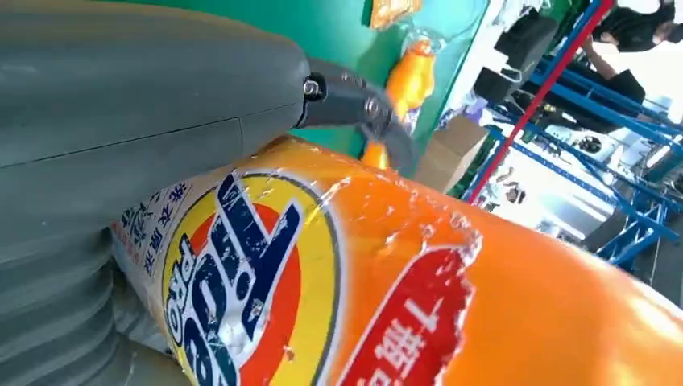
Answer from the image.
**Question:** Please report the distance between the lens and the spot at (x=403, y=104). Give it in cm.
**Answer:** 55.4

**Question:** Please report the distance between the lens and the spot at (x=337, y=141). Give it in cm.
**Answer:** 57.1

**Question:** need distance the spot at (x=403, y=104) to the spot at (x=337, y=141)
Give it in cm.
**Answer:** 12.1

